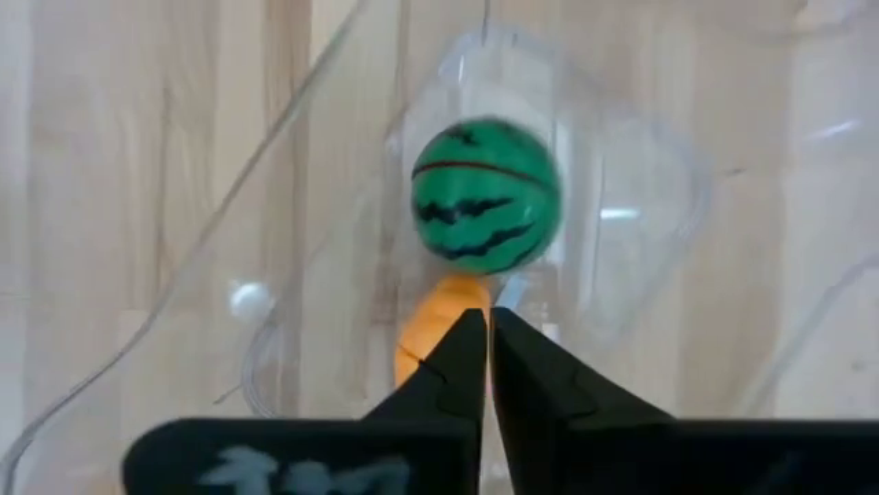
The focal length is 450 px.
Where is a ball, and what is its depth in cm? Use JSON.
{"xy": [486, 186], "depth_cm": 15.1}
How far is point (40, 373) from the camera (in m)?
0.218
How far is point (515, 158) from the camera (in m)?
0.153
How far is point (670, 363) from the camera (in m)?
0.215
